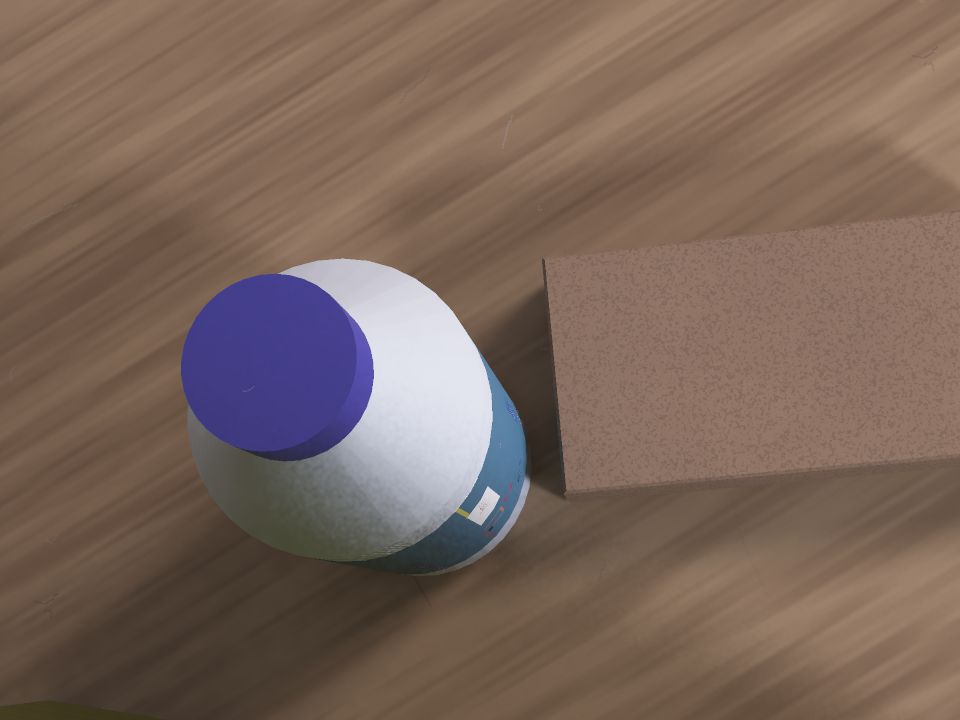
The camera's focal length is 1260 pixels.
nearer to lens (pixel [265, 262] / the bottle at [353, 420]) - the bottle at [353, 420]
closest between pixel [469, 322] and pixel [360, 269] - pixel [360, 269]
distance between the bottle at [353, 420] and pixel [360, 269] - 45 millimeters
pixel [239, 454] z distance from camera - 229 millimeters
